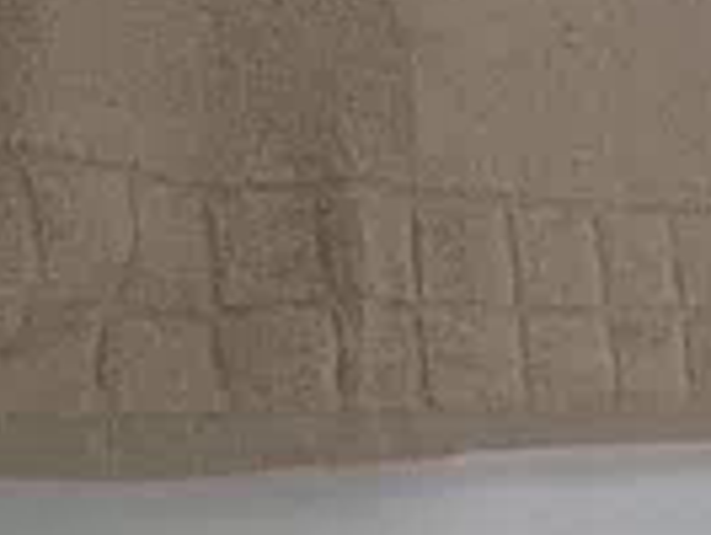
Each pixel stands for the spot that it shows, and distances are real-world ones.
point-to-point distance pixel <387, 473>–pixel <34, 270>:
9.7 centimetres
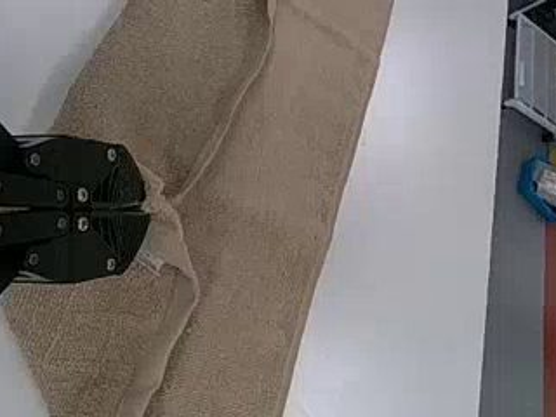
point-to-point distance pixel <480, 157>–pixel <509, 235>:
158.3 centimetres
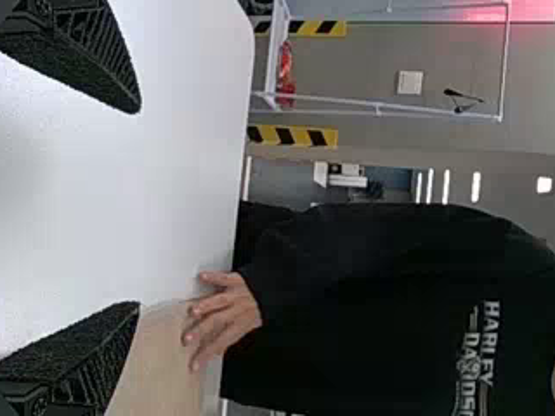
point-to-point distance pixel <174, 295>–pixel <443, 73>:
203.4 centimetres
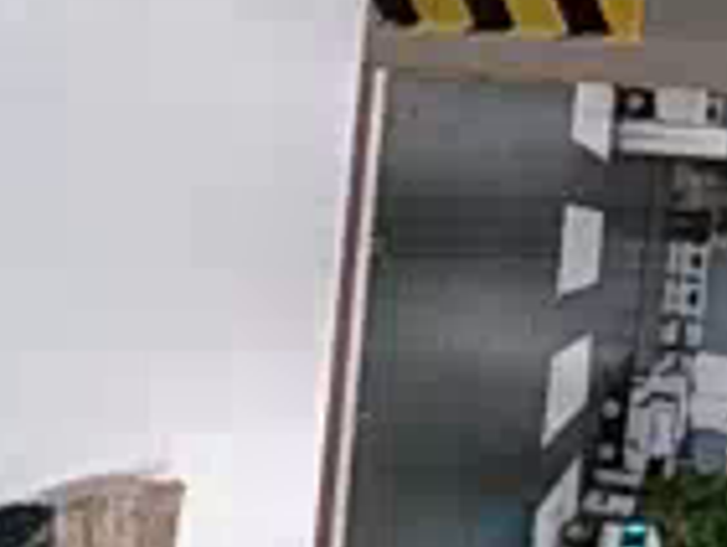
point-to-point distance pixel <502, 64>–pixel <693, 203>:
1149.1 centimetres
